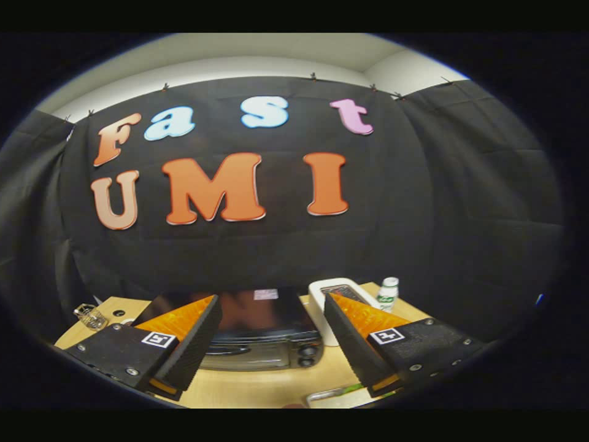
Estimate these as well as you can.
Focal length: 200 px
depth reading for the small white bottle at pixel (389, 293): 43.9 cm
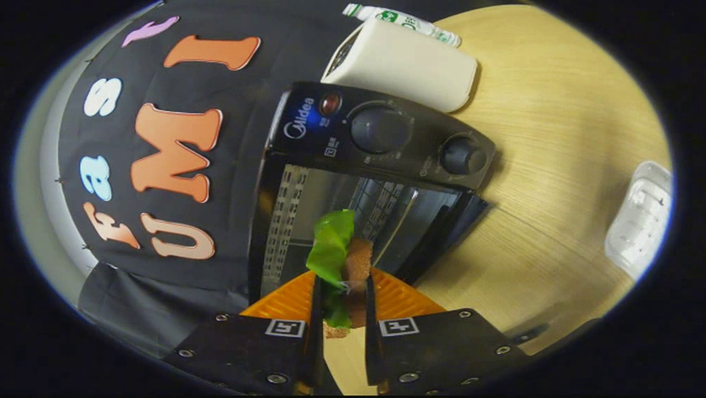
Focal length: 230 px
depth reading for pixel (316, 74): 54.9 cm
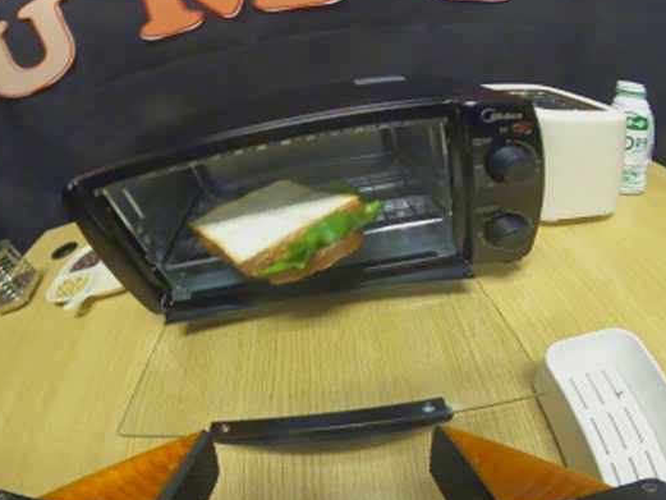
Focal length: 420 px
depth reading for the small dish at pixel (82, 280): 50.2 cm
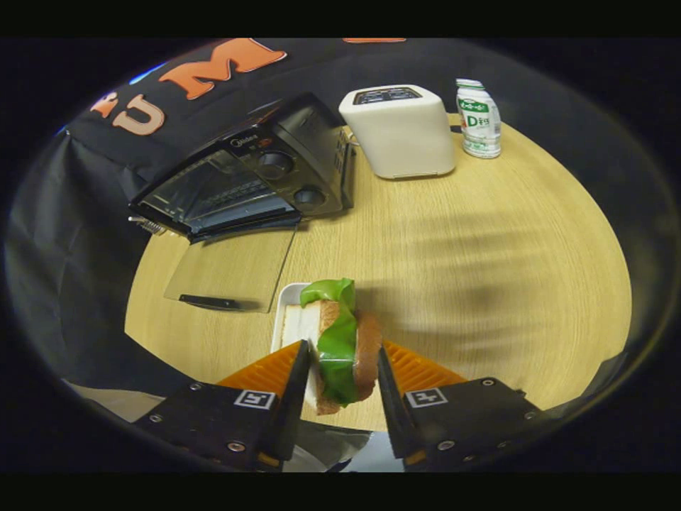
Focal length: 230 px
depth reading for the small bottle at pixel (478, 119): 22.4 cm
